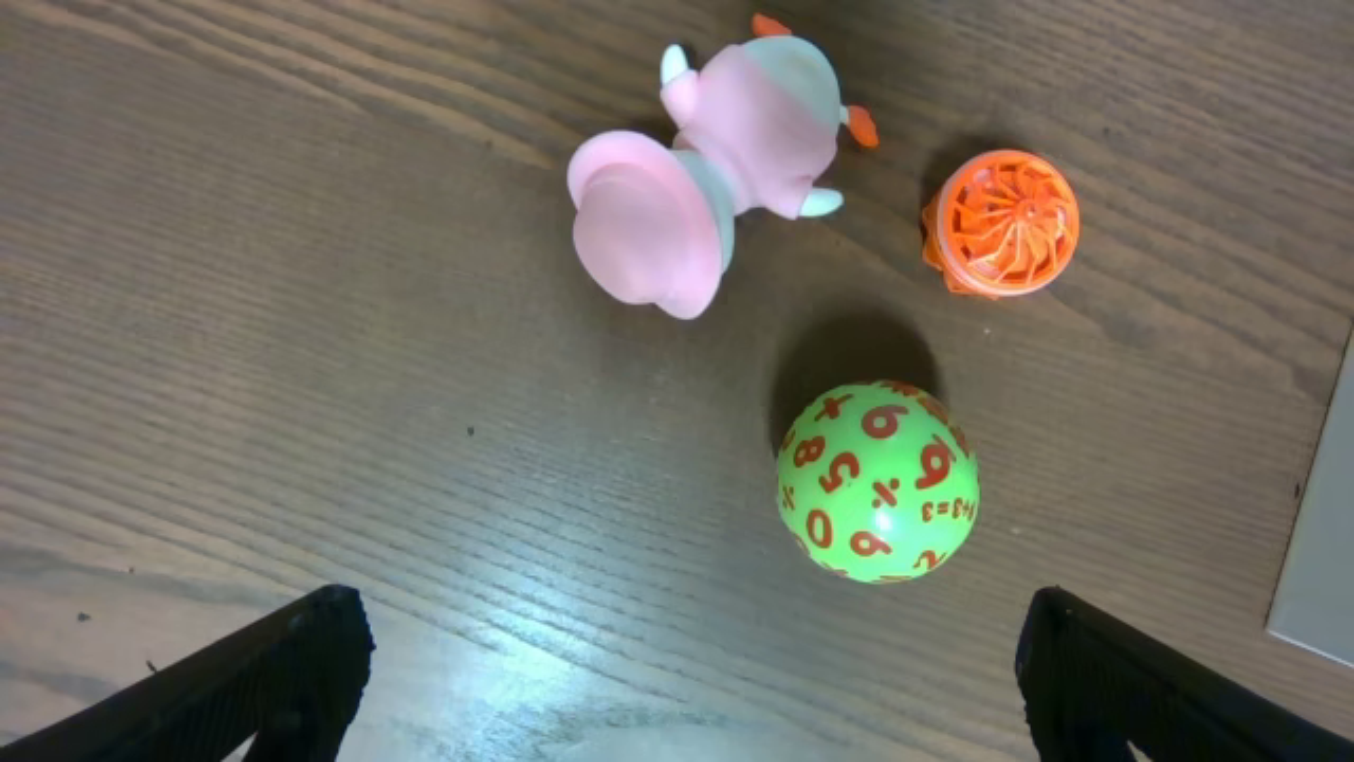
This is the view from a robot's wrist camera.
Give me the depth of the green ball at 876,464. It's 20.2 cm away.
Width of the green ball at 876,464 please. 6.1 cm, roughly.
